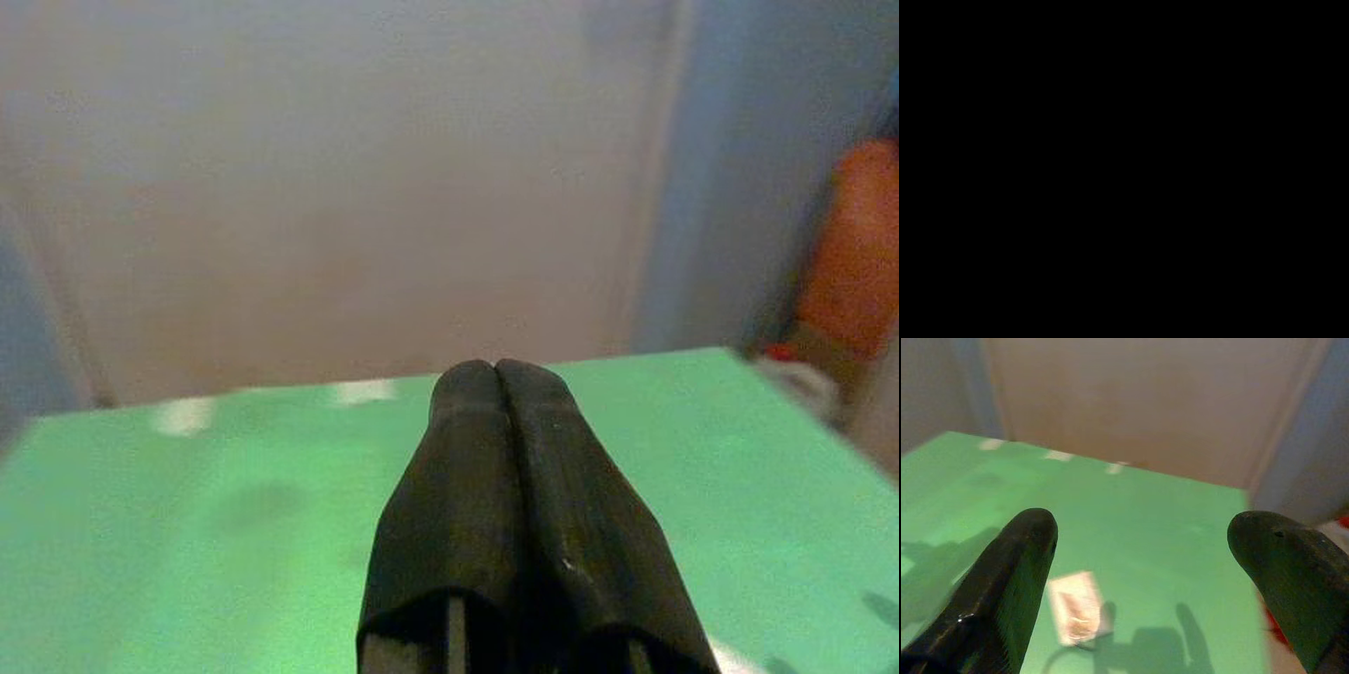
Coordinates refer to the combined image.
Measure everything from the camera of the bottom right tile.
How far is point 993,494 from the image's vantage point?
0.472m

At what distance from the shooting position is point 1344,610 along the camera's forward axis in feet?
0.193

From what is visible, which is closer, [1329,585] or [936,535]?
[1329,585]

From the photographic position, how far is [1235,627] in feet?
1.064

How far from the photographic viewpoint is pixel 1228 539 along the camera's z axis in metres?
0.106

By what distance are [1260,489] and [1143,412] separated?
1.568ft

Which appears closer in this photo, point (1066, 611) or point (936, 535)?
point (1066, 611)

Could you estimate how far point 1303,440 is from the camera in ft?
2.762

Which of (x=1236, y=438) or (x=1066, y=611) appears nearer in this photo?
(x=1066, y=611)

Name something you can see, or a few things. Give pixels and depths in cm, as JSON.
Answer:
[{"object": "white tag", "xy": [1076, 607], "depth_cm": 32.5}]

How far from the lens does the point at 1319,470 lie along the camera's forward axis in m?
0.874

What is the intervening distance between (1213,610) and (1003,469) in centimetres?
43.4

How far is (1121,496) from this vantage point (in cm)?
49.7

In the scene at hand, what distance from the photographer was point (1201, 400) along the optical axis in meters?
0.846

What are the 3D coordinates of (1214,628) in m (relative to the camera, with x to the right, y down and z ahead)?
(0.104, 0.142, 0.321)

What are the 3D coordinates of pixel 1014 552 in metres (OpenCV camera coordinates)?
(-0.027, 0.012, 0.070)

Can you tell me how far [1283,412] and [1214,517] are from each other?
0.547 m

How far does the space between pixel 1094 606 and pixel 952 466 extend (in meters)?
0.396
